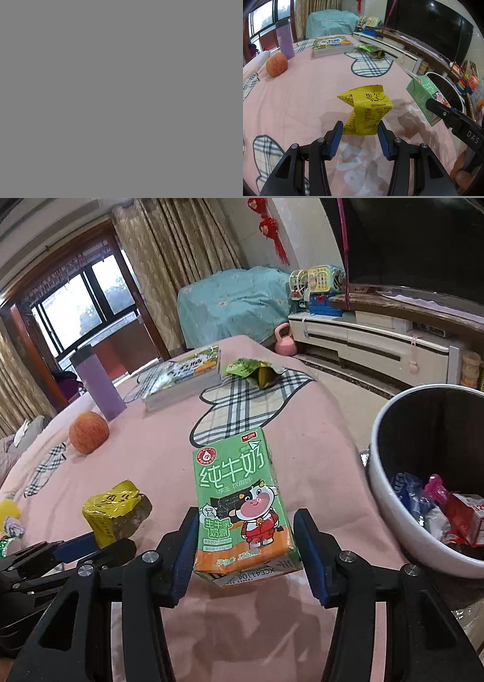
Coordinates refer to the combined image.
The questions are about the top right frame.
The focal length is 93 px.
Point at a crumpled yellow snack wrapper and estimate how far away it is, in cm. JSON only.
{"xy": [366, 110], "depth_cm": 9.5}
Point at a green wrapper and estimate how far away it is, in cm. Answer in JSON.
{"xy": [371, 49], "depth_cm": 31.3}
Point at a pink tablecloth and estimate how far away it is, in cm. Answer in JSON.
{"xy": [303, 93], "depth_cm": 19.0}
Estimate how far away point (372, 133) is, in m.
0.114
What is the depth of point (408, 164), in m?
0.044
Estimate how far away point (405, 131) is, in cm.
15.2
